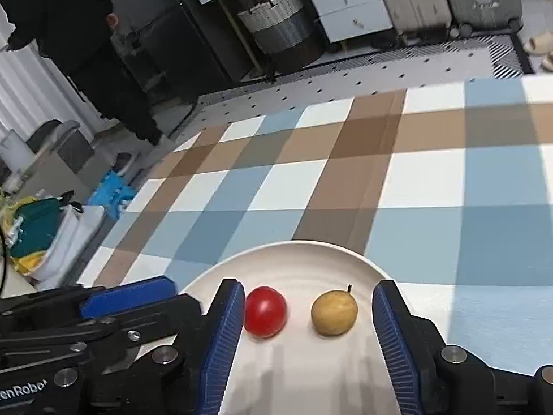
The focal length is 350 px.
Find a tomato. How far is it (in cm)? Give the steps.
Location: (264, 306)
Edge pixels: (266, 286), (266, 338)
Size in the image = 338 − 286 = 52 px
True size ≈ 3.3 cm
Distance from the camera = focal length × true size / size in the image = 350 × 3.3 / 52 = 22.2 cm
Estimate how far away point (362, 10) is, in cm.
157.7
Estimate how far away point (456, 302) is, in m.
0.185
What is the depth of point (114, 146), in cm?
280.9
